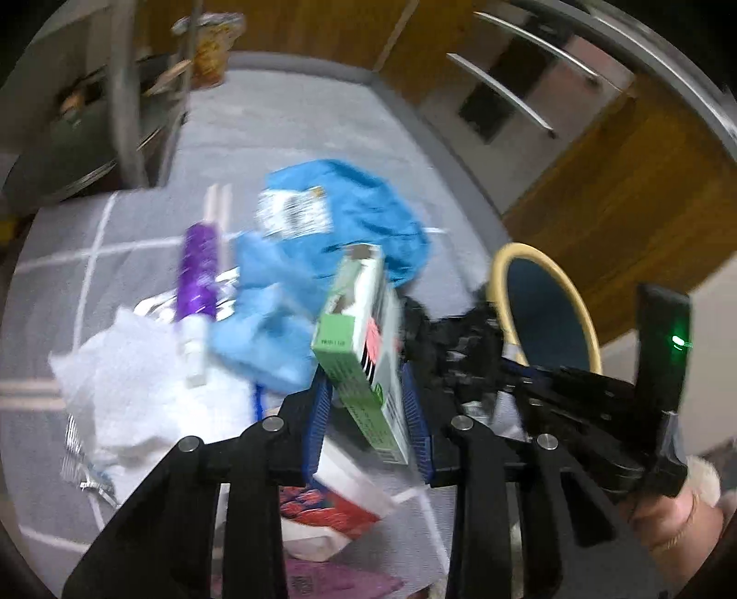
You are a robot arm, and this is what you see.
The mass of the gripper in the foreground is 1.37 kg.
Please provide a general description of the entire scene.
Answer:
A black two-jawed gripper holds a green and white box above a grey surface marked with pale lines. The surface is cluttered with crumpled blue and white items, a purple and white tube-like object, and various packets. Wood-toned panels are visible in the background, and another dark device with a green light is at the right, near a person's hand.
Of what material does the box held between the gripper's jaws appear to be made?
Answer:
It appears to be made of thin cardboard.
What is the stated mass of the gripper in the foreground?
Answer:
1.37 kg
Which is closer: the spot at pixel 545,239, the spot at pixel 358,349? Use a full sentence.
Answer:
Depth-wise, of the spot at pixel 545,239 and the spot at pixel 358,349, the nearer is the spot at pixel 358,349.
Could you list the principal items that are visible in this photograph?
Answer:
The visible items include a green and white box, a purple and white tube-like object, crumpled blue material, crumpled white material, a red and white packet, a round object with a yellowish rim, and black gripper devices.
